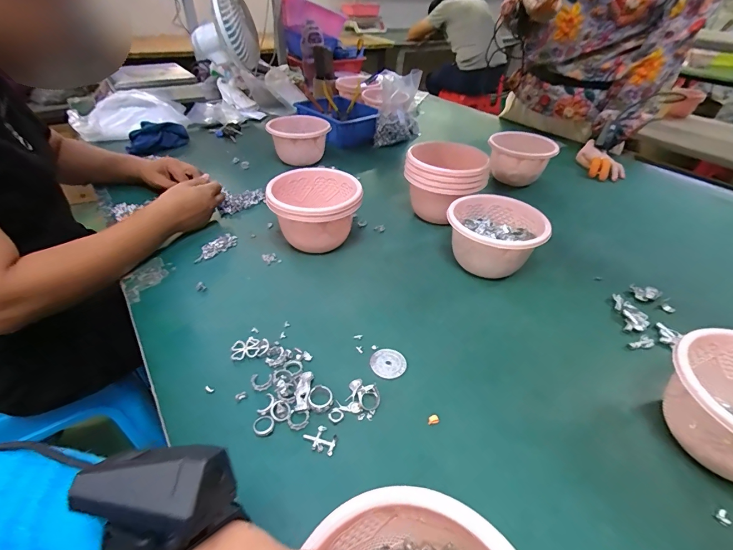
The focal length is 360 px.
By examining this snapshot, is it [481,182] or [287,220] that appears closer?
[287,220]

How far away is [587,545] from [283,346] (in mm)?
350

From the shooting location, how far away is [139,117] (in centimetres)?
92.3

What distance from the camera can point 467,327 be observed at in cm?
48.3

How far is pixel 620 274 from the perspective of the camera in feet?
1.908

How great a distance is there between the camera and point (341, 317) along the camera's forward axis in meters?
0.494

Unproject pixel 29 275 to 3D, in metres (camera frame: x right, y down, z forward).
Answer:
(-0.412, 0.001, 0.441)

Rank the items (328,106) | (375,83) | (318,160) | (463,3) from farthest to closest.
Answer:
(463,3) → (375,83) → (328,106) → (318,160)

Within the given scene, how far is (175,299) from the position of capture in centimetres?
50.9

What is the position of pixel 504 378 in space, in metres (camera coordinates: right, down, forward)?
(0.162, 0.121, 0.425)

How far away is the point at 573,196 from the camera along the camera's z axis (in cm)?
79.7

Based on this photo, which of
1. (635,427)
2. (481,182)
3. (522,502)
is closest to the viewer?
(522,502)

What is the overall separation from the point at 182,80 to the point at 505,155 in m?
0.956

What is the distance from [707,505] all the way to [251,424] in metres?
0.428

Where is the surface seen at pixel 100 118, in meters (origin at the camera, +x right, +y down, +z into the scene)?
(-0.627, -0.368, 0.854)

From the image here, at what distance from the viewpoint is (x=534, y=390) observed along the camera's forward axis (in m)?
0.412

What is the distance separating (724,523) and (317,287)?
0.487 m

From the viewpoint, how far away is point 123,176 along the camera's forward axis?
2.354 feet

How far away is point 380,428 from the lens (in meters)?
0.371

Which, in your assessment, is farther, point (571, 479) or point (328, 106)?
point (328, 106)

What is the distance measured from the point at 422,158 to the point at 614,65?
0.675m

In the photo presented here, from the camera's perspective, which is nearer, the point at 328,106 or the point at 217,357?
the point at 217,357

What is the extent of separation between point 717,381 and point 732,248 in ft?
1.388
